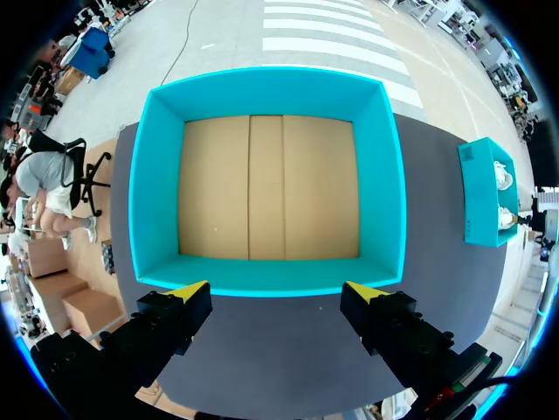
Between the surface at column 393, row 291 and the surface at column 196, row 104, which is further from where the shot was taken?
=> The surface at column 393, row 291.
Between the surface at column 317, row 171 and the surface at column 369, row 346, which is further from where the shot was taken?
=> The surface at column 317, row 171.
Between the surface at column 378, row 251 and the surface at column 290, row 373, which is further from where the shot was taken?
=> The surface at column 290, row 373.
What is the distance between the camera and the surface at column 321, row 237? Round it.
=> 13 inches.
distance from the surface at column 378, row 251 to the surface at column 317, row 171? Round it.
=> 7 inches.
